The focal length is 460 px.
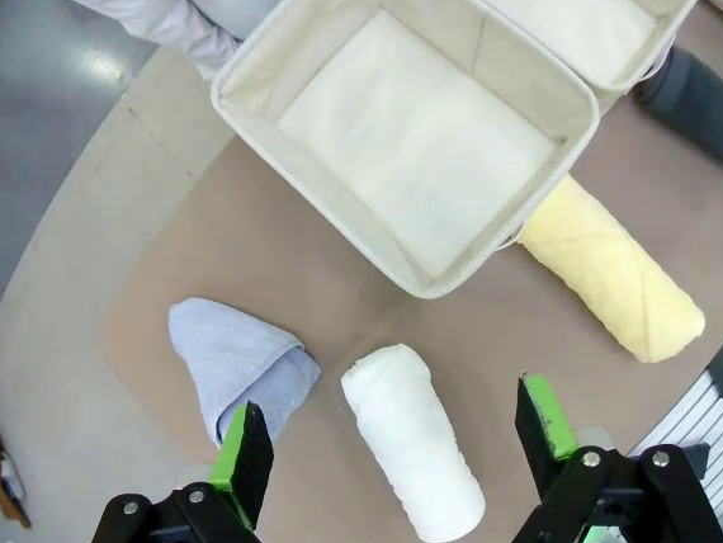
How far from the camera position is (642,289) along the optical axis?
1.210 feet

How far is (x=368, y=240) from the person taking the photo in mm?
378

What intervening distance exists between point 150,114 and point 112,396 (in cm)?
109.4

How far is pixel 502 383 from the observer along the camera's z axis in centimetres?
46.8

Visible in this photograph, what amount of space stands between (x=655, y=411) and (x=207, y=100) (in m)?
1.528

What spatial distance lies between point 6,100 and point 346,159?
90.73 inches

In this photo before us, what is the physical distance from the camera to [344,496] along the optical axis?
507mm

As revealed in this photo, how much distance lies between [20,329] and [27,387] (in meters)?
0.284

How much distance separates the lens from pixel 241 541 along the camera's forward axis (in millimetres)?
78

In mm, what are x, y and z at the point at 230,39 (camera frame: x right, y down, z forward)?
(-194, -347, 610)

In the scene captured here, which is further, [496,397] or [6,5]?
[6,5]

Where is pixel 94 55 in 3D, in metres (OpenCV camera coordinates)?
(-1.136, -0.929, 1.582)

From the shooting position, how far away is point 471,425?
0.476 metres

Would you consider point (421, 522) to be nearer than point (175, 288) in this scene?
Yes

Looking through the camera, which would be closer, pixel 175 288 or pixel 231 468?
pixel 231 468

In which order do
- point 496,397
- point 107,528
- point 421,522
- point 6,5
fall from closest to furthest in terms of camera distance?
1. point 107,528
2. point 421,522
3. point 496,397
4. point 6,5

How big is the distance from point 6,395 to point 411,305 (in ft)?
7.625

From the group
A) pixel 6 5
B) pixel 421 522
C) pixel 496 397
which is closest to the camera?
pixel 421 522

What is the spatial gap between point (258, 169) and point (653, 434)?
66.7 centimetres

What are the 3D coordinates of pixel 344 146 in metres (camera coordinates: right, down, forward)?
(-0.018, -0.136, 0.489)

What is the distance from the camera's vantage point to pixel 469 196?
46.5cm

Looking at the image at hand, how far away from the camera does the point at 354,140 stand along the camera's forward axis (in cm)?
48.7

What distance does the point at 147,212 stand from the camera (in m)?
1.509
